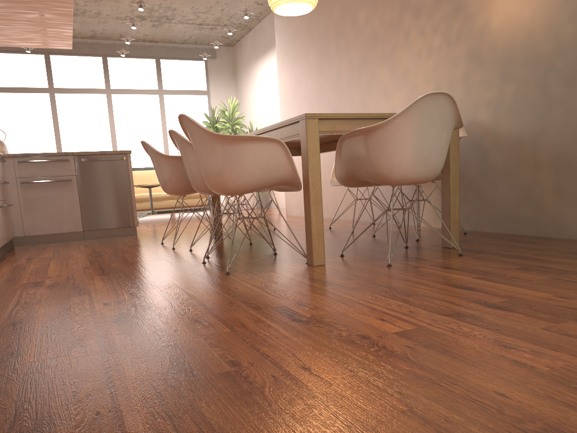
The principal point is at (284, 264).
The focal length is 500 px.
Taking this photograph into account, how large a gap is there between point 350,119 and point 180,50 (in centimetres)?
864

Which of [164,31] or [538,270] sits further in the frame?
[164,31]

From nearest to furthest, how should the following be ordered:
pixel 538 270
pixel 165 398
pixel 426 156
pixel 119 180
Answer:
pixel 165 398 → pixel 538 270 → pixel 426 156 → pixel 119 180

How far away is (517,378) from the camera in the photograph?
3.64ft

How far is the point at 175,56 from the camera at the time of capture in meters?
10.2

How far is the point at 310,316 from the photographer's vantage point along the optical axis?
67.9 inches

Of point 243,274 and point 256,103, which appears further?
point 256,103

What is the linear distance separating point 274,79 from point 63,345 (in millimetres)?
8154

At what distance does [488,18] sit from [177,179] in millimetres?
2567

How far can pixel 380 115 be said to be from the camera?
9.09ft

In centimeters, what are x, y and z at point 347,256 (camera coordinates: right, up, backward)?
(38, 5, -302)

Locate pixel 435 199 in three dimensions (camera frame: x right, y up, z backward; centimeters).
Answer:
(130, 57, -429)

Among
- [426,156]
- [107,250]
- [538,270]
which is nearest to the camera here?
[538,270]

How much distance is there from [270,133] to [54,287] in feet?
5.03

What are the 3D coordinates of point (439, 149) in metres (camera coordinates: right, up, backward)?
(0.81, 0.61, -2.62)

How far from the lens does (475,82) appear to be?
3738 millimetres

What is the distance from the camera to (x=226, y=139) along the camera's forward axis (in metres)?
2.56

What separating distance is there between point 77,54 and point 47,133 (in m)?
1.61

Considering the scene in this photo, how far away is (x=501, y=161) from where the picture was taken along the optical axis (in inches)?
142

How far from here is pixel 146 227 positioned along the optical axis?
6.46 meters

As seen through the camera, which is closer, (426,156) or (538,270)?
(538,270)

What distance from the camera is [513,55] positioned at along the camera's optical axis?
341 centimetres

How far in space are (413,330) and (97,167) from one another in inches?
176
